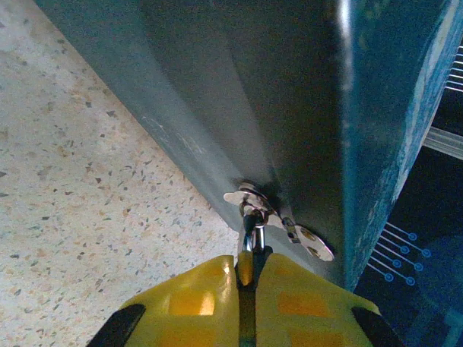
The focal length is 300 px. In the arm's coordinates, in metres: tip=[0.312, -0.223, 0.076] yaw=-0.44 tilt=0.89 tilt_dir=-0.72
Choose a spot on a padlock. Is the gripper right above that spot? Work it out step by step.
Padlock: pixel (252, 240)
Where the gripper would land: (132, 182)
Error right in the picture ≈ 0.006 m
Error up in the picture ≈ 0.009 m (as if seen from straight overhead; perspective puts the point's pixel below the landing spot)
Picture right, in the arm's axes = (cos(yaw), sin(yaw)) = (cos(-0.44), sin(-0.44)) = (0.905, -0.426)
Picture up, in the arm's axes = (-sin(yaw), cos(yaw)) = (0.426, 0.905)
Move = error right × picture right + error up × picture up = 0.006 × (0.905, -0.426) + 0.009 × (0.426, 0.905) = (0.009, 0.006) m
New position = tip + move = (0.312, -0.223) + (0.009, 0.006) = (0.321, -0.217) m
Distance to move = √(0.009² + 0.006²) = 0.011 m
Lined up (within 0.02 m)? 0.011 < 0.02, so yes
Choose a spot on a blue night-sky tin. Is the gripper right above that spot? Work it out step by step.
Blue night-sky tin: pixel (303, 96)
Where the gripper would land: (132, 182)
Error right in the picture ≈ -0.001 m
Error up in the picture ≈ 0.065 m
Picture right, in the arm's axes = (cos(yaw), sin(yaw)) = (cos(-0.44), sin(-0.44)) = (0.905, -0.426)
Picture up, in the arm's axes = (-sin(yaw), cos(yaw)) = (0.426, 0.905)
Move = error right × picture right + error up × picture up = -0.001 × (0.905, -0.426) + 0.065 × (0.426, 0.905) = (0.027, 0.059) m
New position = tip + move = (0.312, -0.223) + (0.027, 0.059) = (0.339, -0.164) m
Distance to move = √(0.027² + 0.059²) = 0.065 m
Lined up (within 0.02 m)? 0.065 ≥ 0.02, so no
